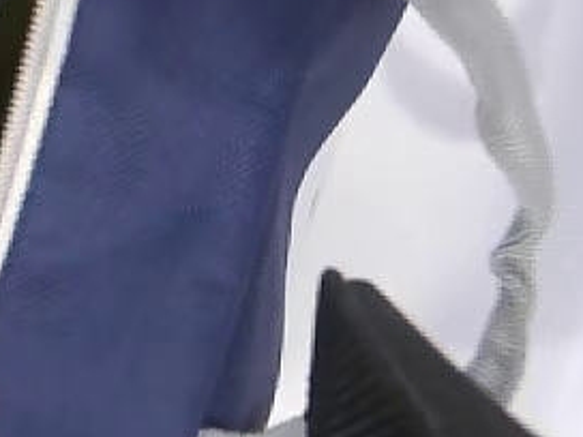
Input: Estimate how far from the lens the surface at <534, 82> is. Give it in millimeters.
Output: 406
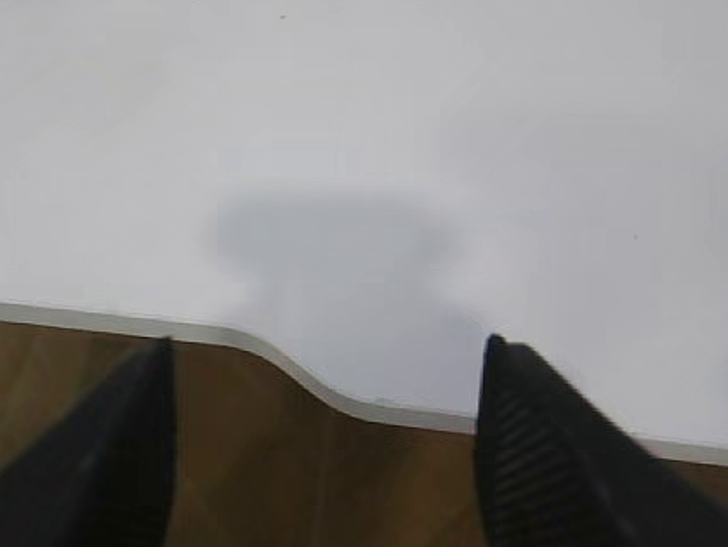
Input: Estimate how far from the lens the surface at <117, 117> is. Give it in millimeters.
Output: 389
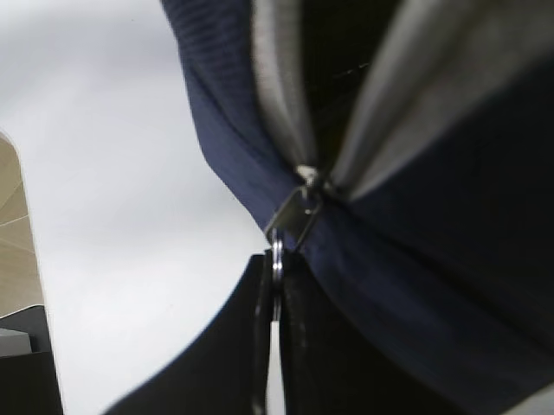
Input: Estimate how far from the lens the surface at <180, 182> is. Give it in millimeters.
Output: 198
